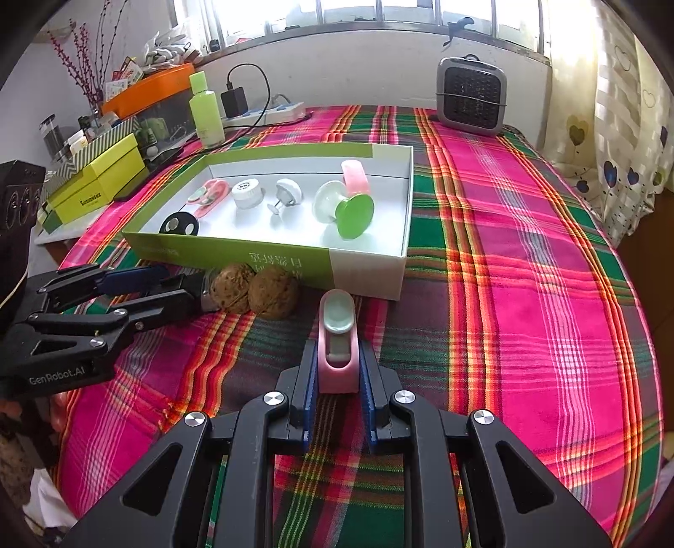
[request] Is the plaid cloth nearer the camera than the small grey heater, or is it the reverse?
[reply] The plaid cloth.
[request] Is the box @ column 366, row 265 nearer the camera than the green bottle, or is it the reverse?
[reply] The box.
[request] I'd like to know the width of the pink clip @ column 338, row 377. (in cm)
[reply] 1.8 cm.
